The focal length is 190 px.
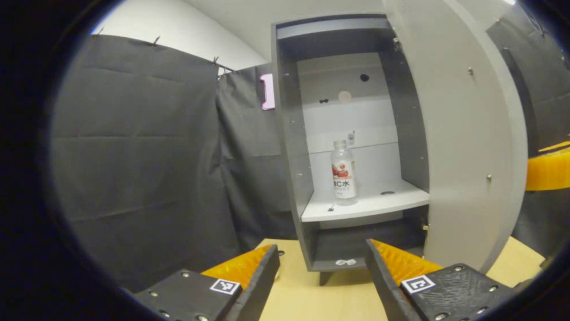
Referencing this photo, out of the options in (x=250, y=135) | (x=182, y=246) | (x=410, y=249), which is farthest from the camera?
(x=250, y=135)

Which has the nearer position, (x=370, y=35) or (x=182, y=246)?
(x=370, y=35)

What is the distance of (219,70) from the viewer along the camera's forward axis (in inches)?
45.53

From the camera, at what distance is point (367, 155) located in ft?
2.321

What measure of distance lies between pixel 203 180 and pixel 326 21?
100.7 cm

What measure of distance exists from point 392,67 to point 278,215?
1.025 metres

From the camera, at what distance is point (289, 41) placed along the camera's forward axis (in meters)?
0.533

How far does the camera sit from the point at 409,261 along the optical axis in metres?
0.089

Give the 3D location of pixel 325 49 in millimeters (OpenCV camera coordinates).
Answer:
(149, -523, 613)

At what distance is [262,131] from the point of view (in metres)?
1.050

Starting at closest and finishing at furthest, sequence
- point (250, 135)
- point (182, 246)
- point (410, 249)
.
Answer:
point (410, 249) → point (182, 246) → point (250, 135)

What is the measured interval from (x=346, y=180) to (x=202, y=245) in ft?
2.667

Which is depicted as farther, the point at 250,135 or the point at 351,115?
the point at 250,135

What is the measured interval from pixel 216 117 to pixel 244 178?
1.586 ft

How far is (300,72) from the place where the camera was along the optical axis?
2.460 feet

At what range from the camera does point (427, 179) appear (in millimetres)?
446

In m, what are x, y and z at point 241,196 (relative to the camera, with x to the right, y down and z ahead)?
(-0.268, 0.245, 1.071)

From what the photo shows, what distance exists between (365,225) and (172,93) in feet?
3.999

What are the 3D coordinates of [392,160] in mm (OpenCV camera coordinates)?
(456, 7, 679)

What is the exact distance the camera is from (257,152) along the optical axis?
3.434ft

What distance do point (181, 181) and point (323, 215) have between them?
2.276ft

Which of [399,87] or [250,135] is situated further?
[250,135]

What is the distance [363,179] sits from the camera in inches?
28.39
